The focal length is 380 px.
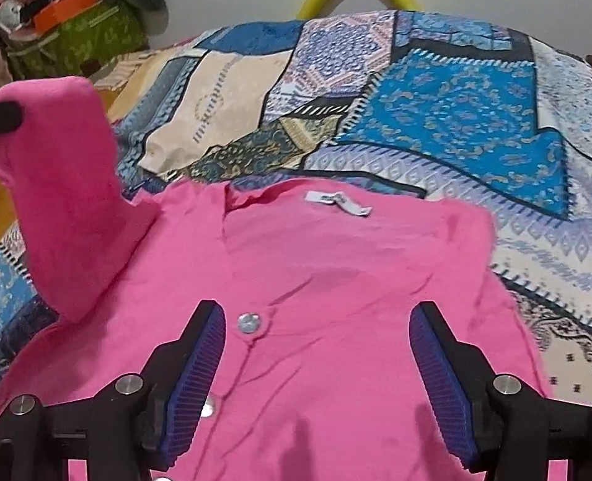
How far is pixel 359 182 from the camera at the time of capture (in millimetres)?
321

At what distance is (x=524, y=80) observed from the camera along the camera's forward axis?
401 millimetres

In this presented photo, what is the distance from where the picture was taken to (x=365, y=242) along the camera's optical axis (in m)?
0.263

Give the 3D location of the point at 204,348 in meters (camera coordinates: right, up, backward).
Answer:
(-0.024, -0.028, -0.095)

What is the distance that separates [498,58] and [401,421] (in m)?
0.488

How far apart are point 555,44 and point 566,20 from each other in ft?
0.358

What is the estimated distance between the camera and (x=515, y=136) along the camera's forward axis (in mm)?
376

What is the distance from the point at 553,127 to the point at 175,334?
0.426 metres

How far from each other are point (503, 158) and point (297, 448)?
1.087 feet

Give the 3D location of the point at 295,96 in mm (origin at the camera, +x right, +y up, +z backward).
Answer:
(-2, 203, -512)

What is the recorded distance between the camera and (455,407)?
73 millimetres

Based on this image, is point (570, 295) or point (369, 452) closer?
point (369, 452)

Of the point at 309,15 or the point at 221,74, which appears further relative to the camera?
the point at 309,15

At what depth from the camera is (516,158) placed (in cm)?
34.8

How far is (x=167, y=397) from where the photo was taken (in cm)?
7.4

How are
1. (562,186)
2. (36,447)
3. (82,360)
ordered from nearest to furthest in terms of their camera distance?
(36,447) < (82,360) < (562,186)

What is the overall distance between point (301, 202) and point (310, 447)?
0.193 m

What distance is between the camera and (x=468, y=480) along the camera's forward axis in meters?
0.162

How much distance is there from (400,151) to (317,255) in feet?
0.482

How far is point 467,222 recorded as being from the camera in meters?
0.258

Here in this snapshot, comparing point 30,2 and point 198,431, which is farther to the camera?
point 30,2

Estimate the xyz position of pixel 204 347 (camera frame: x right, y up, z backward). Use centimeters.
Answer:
(-2.4, -2.8, -9.5)

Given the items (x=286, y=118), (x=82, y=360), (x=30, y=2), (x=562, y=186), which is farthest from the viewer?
(x=30, y=2)
